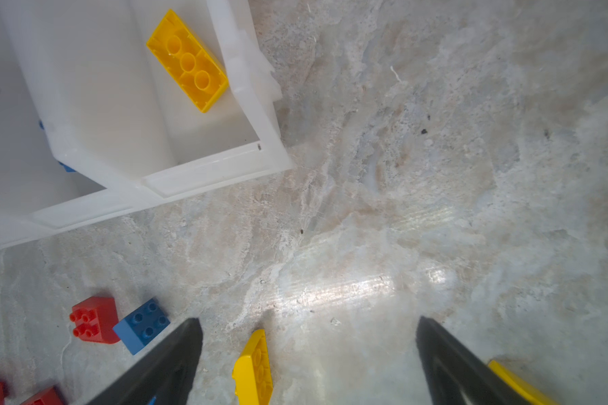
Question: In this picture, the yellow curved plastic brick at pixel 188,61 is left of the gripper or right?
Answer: Left

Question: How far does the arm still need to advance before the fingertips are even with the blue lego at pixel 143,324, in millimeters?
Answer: 88mm

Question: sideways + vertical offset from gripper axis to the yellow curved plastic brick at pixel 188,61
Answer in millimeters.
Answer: Left: 89mm, up: 97mm

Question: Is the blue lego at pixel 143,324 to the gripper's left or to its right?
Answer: Left

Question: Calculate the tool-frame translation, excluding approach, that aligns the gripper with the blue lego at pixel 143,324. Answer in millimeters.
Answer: Left: 161mm, down: 114mm

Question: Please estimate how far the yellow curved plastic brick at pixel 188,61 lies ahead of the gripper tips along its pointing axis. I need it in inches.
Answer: 5in

